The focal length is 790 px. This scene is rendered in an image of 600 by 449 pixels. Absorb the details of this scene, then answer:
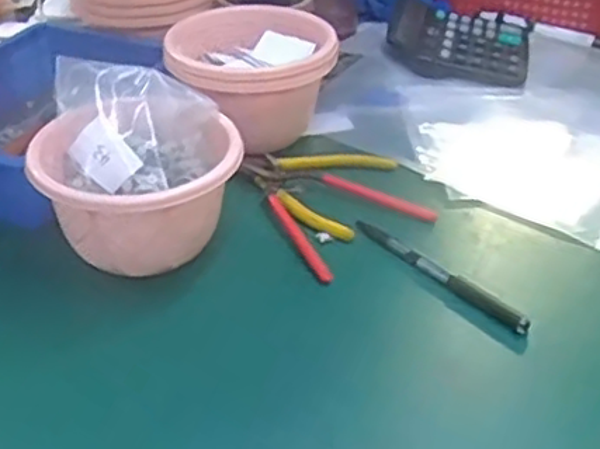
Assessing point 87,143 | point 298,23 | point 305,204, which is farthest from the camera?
point 298,23

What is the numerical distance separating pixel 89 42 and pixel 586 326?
0.53m

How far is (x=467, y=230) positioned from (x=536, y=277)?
6.9 centimetres

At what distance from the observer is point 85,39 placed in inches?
30.95

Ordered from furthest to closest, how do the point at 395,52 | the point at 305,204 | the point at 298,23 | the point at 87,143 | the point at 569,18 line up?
the point at 569,18 → the point at 395,52 → the point at 298,23 → the point at 305,204 → the point at 87,143

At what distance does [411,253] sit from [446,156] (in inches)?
5.64

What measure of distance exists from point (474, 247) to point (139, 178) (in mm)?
255

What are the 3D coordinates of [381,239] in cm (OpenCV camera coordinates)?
(6.2, 1.1, 61.7)

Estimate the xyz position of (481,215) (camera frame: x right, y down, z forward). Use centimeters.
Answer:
(14.5, -0.8, 65.5)

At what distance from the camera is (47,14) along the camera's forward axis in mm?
944

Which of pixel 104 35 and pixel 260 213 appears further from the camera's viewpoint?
pixel 104 35

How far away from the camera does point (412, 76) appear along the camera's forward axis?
817 millimetres

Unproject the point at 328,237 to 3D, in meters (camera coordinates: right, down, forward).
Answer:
(0.021, 0.010, 0.614)

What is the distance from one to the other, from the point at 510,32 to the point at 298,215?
0.42 m

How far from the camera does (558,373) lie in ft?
1.70

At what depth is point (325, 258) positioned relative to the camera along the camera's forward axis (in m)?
0.60

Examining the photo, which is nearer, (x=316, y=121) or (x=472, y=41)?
(x=316, y=121)

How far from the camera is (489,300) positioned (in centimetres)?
55.9

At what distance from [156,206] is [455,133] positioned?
338mm

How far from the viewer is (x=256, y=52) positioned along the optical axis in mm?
766

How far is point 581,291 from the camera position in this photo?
0.58 metres

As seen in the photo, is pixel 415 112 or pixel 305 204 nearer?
pixel 305 204

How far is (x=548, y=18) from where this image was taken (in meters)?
0.99
